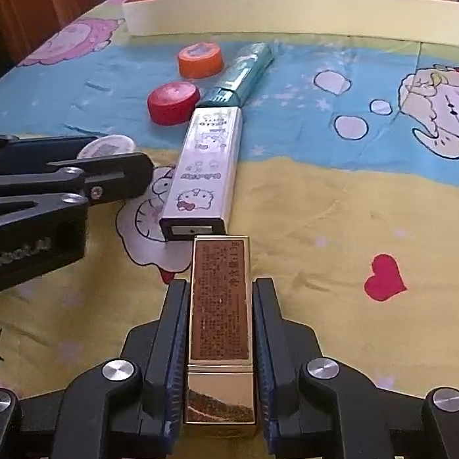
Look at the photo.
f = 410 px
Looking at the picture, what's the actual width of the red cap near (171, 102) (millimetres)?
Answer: About 28 mm, judging by the image.
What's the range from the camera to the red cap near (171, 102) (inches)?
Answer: Roughly 8.3 in.
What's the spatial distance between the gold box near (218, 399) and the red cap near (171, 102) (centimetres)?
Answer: 15.8 cm or so.
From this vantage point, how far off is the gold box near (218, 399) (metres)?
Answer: About 0.089 m.
